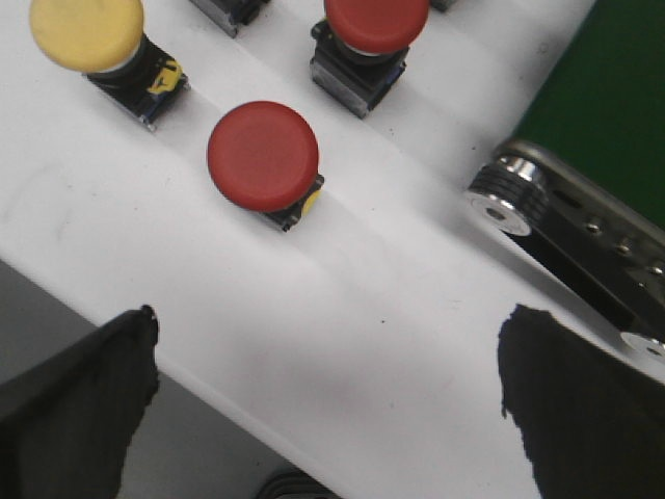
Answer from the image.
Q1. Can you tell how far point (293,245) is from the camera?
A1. 0.242 meters

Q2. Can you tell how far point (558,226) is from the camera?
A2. 0.186 meters

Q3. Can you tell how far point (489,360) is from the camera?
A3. 0.244 meters

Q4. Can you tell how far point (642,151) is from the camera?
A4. 0.186 meters

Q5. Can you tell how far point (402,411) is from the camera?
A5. 0.238 meters

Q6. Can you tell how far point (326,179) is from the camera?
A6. 0.247 meters

